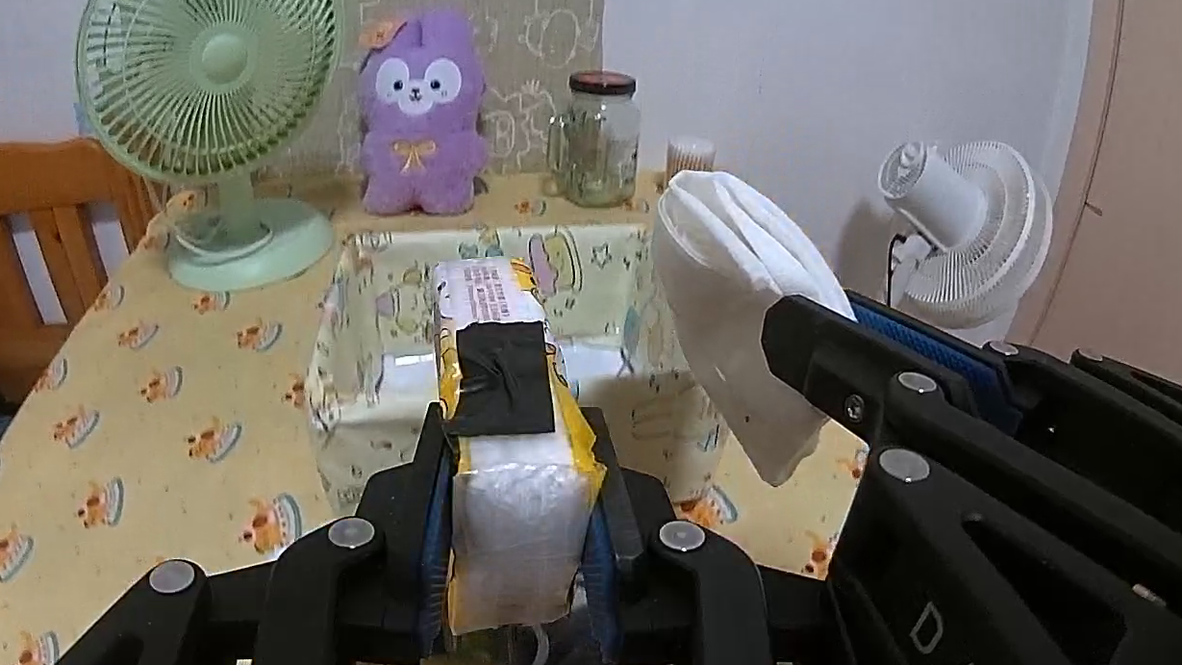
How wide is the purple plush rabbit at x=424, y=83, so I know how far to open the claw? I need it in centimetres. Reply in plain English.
Best guess: 12.4 cm.
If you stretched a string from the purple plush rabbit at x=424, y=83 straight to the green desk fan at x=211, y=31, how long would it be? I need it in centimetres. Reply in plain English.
Best guess: 27.2 cm.
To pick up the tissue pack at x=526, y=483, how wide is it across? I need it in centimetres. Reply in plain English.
2.3 cm wide.
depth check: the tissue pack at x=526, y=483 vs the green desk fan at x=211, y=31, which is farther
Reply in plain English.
The green desk fan lies farther out.
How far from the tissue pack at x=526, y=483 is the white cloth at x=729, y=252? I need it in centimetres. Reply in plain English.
That's roughly 7.5 cm.
